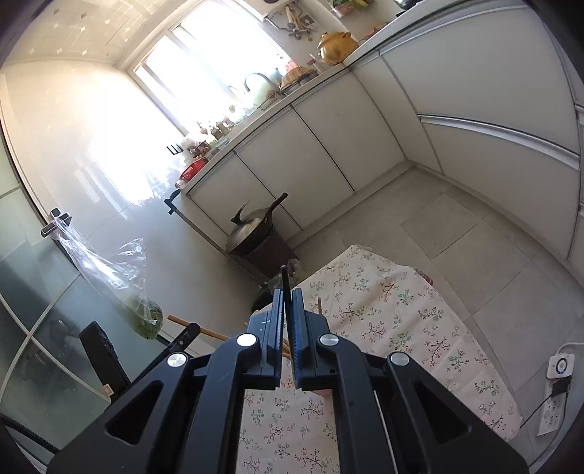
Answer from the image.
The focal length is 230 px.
What's the camera depth reading for the spot at column 318, row 110? In meters, please. -> Roughly 1.07 meters from the viewpoint.
What's the camera depth reading for the spot at column 296, row 218? In meters, please. -> Roughly 1.41 meters from the viewpoint.
What's the camera depth reading for the spot at column 104, row 268? In meters, please. -> Roughly 0.41 meters from the viewpoint.
What's the camera depth reading for the spot at column 275, row 68? In meters, please. -> Roughly 1.35 meters from the viewpoint.
What's the camera depth reading for the spot at column 258, row 227? In meters, please. -> Roughly 1.09 meters from the viewpoint.
What's the camera depth reading for the spot at column 251, row 278? In meters, please. -> Roughly 1.39 meters from the viewpoint.
